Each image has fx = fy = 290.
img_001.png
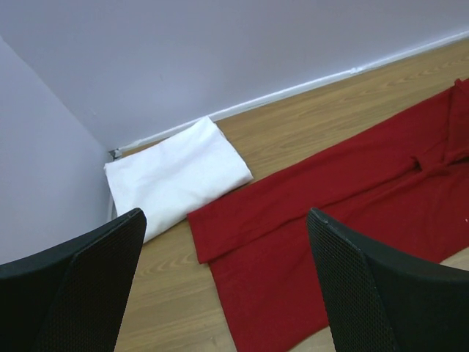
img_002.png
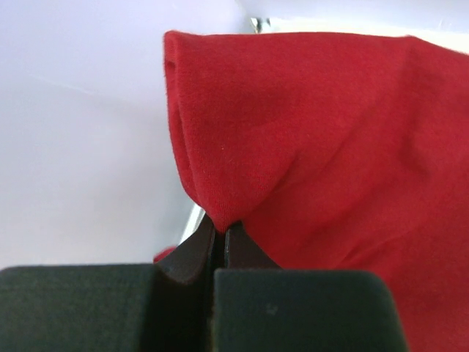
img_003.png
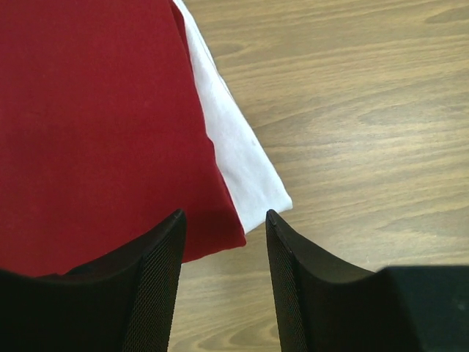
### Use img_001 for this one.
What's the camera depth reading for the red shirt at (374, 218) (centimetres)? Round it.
42 centimetres

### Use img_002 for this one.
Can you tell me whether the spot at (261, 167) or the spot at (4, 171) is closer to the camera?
The spot at (261, 167)

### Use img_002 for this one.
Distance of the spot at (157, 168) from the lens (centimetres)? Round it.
29 centimetres

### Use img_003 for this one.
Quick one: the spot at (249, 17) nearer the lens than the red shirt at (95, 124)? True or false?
False

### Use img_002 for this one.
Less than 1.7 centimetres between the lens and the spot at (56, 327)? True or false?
False

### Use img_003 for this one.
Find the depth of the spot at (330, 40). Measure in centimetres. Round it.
22 centimetres

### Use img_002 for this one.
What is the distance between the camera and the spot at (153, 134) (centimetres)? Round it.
27 centimetres

